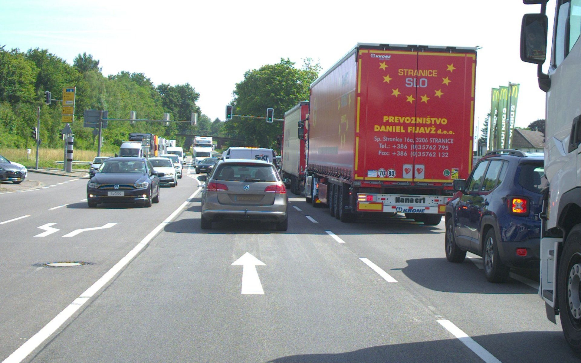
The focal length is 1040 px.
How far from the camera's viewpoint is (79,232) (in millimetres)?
19726

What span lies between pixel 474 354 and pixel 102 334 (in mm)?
3089

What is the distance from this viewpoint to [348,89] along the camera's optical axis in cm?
2577

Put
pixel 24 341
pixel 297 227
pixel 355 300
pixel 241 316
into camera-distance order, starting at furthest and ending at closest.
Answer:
pixel 297 227 > pixel 355 300 > pixel 241 316 > pixel 24 341

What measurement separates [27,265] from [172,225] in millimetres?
7852

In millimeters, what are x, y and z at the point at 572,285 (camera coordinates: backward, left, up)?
(-8203, -2242, -849)

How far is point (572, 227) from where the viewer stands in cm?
828

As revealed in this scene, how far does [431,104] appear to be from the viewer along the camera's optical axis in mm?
22049

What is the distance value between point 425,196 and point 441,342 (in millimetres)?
13974

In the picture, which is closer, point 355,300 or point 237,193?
point 355,300

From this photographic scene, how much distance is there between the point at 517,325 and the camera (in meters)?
9.55

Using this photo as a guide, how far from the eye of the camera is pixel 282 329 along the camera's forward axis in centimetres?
915

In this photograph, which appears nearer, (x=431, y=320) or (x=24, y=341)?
(x=24, y=341)

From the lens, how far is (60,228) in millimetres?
20945

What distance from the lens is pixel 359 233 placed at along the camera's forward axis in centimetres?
2062

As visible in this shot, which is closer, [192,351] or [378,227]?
[192,351]

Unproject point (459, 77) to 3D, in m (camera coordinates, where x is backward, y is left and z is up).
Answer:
(-22.07, -3.63, 2.13)

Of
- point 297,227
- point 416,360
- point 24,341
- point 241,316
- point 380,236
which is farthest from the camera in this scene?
point 297,227

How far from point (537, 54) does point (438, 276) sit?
204 inches

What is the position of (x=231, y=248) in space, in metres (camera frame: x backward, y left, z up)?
(-16.80, 0.92, -1.13)

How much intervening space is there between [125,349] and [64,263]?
623cm

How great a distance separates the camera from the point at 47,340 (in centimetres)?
842

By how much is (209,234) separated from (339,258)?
4736 mm
